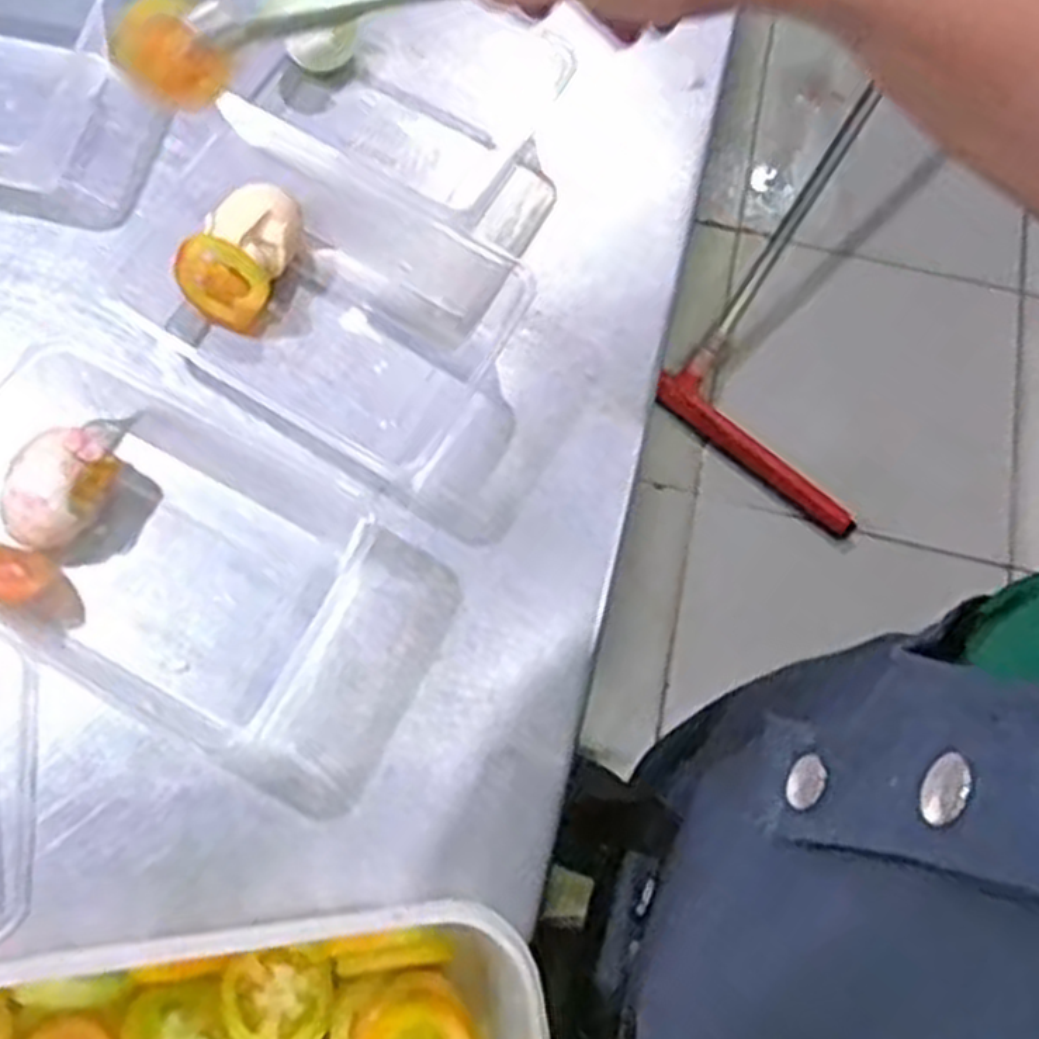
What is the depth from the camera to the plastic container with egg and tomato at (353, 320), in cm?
51.9
